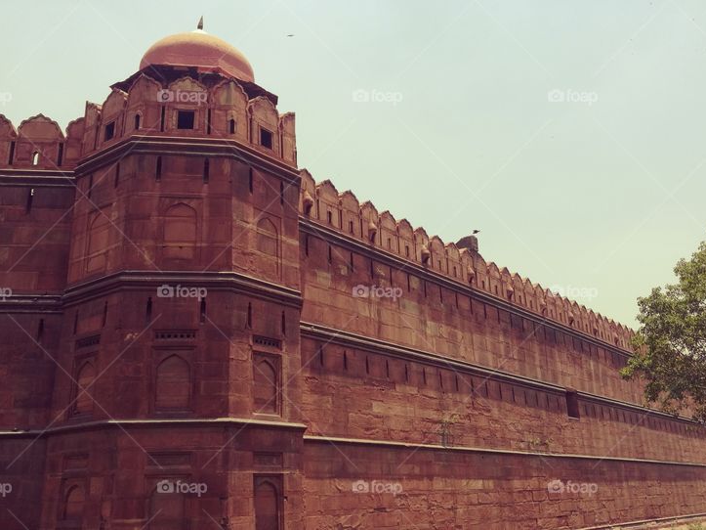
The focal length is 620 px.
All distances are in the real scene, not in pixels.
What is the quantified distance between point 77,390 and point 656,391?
18.3 meters

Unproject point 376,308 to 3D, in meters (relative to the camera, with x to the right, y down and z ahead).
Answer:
(0.72, 1.33, 18.81)

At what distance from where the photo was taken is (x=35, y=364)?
1359 cm

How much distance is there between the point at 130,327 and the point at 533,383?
18072mm

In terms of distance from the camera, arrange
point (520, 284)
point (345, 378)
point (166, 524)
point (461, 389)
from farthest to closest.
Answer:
point (520, 284) > point (461, 389) > point (345, 378) > point (166, 524)

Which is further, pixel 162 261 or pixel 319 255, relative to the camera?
pixel 319 255

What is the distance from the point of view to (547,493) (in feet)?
77.8

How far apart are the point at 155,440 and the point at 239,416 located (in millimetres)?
1636

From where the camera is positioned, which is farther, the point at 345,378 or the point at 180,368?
the point at 345,378

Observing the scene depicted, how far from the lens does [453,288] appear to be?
74.8 ft

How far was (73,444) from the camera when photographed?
40.2 ft

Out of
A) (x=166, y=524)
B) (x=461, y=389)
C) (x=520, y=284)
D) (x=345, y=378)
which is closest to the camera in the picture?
(x=166, y=524)

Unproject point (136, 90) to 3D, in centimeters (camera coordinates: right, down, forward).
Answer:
(-505, -406, 1440)

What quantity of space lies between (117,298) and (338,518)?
7399mm

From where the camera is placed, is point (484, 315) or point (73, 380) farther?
point (484, 315)

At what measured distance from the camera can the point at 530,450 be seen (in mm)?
23924

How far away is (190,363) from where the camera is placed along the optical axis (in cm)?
1242

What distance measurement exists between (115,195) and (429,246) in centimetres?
1159

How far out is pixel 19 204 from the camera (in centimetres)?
1464

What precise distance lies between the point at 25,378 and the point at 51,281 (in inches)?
88.2

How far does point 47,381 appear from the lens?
44.3 feet

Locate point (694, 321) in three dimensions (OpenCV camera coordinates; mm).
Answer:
(10591, 1740, 18985)

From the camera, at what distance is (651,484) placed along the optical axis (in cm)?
3127
